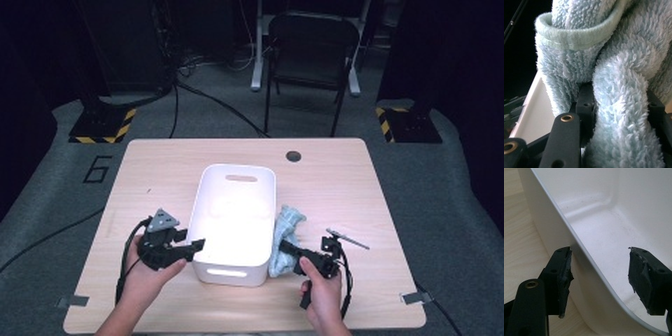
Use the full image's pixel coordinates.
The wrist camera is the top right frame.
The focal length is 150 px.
Tell me the distance from the camera to the towel at column 619, row 69. In centimetres, please. Answer in JSON. -> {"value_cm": 7}
Tell me the distance from the viewpoint to pixel column 601, row 63. In centimetres, please. Answer in JSON. -> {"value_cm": 8}
Work out how far pixel column 522, row 21 is from the towel at column 619, row 69. In centimetres, please. Answer in JSON. -> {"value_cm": 126}
